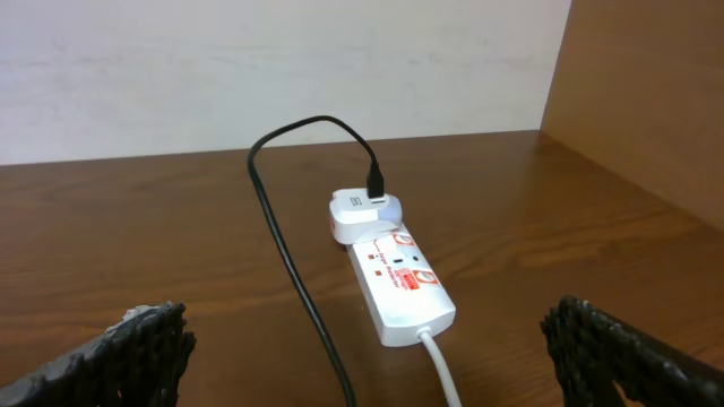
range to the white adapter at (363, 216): 34.9 cm
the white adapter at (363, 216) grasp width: 6.8 cm
